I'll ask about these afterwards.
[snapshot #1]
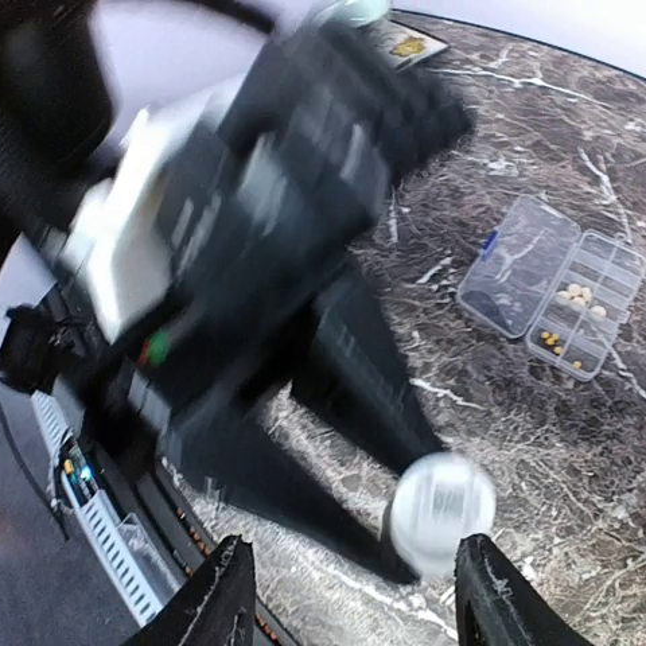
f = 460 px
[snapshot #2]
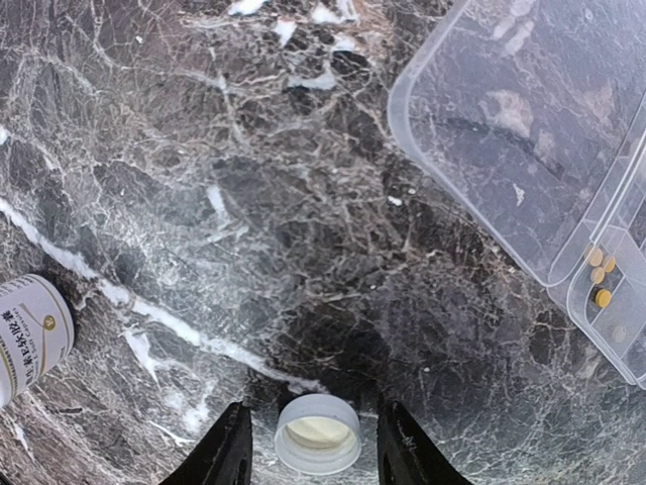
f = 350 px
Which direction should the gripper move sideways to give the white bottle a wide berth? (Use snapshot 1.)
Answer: Left
